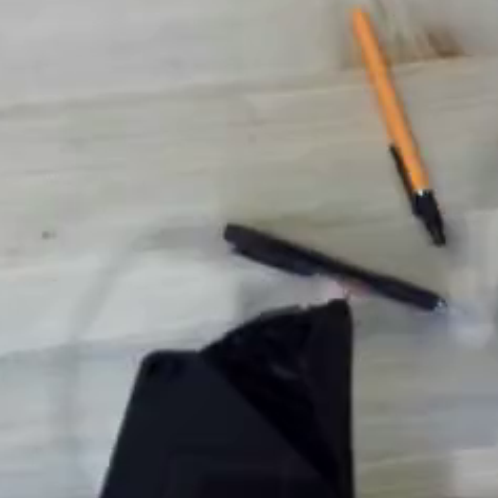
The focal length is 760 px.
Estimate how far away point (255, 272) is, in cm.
44.0
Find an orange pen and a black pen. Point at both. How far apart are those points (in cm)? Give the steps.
Orange pen: at (406, 154), depth ≈ 43.9 cm
Black pen: at (261, 246), depth ≈ 43.3 cm
Gap in the image plane ≈ 9.8 cm
Depth gap = 43.9 − 43.3 = 0.6 cm
Distance = √(gap in the image plane² + depth gap²) = √(9.8² + 0.6²) = 9.8 cm
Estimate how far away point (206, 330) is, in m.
0.438
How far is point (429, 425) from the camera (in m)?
0.448
